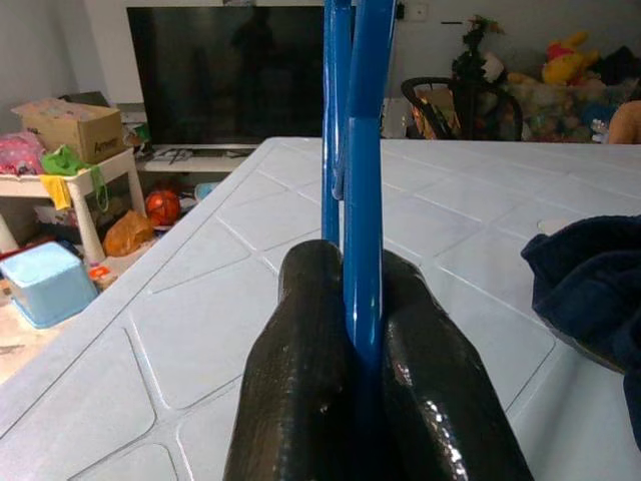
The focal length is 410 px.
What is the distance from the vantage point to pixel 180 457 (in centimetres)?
18.4

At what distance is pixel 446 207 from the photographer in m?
0.460

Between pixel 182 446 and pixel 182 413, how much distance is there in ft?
0.066

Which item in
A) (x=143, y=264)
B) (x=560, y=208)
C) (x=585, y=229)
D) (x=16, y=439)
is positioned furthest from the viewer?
(x=560, y=208)

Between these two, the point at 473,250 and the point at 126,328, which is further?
the point at 473,250

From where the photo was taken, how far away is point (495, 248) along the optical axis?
1.221 ft

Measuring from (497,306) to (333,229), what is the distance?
0.695 feet

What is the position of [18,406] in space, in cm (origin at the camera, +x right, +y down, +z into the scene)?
(-15.9, 8.6, 21.0)

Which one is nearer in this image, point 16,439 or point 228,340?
point 16,439

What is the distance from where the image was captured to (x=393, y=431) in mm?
59

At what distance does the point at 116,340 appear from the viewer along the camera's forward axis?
258mm

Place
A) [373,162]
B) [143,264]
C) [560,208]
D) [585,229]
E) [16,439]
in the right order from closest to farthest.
[373,162], [16,439], [585,229], [143,264], [560,208]

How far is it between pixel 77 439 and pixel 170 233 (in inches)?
9.30

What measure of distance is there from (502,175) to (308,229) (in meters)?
0.323

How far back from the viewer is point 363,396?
0.063 meters

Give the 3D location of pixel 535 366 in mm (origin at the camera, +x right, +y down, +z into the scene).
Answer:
(125, 74, 238)

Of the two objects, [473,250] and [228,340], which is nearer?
[228,340]

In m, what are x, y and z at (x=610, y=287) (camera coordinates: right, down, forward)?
(0.155, 0.025, 0.218)

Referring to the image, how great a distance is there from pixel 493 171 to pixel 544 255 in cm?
36.1

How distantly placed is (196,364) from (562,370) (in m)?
0.214

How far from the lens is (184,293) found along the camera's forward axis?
30.6cm

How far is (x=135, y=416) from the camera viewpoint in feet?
0.670

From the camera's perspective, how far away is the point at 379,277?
6.9cm
